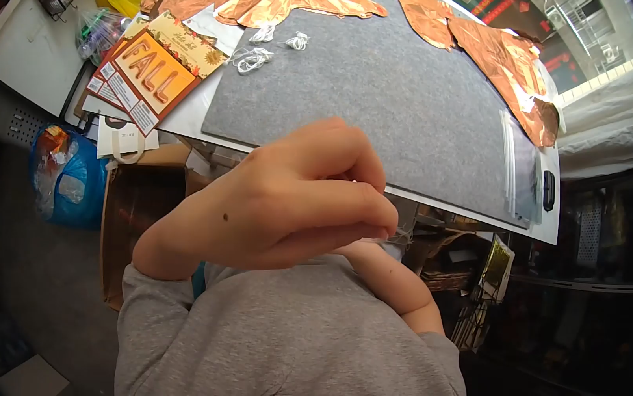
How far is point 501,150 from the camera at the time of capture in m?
0.383

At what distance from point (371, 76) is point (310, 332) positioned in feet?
1.186

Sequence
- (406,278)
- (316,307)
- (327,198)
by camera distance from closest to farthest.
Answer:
(327,198) → (316,307) → (406,278)

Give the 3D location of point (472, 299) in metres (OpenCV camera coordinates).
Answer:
(0.554, 0.368, 0.673)

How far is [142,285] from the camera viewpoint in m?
0.208

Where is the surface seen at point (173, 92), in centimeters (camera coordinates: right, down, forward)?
(-20.0, -14.5, 27.0)

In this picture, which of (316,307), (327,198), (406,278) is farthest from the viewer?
(406,278)

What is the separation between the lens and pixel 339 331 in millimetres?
252

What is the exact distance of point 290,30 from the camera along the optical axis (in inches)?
12.31

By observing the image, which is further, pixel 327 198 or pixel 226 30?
pixel 226 30

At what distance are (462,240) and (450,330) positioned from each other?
1.062ft

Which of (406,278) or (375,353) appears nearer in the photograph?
(375,353)

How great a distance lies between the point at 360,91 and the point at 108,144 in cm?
73.1

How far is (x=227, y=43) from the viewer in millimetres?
302

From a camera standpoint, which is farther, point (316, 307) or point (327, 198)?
point (316, 307)

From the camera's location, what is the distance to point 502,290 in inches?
26.55

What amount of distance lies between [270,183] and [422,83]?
37.0cm

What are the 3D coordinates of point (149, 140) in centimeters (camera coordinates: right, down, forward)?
(-52.8, -17.4, 61.7)

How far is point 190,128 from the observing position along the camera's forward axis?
285mm

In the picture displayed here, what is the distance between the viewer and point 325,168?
0.393 ft

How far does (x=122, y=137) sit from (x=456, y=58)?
94.8cm

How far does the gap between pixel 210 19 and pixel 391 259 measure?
1.618ft

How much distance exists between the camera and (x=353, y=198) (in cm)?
11.0
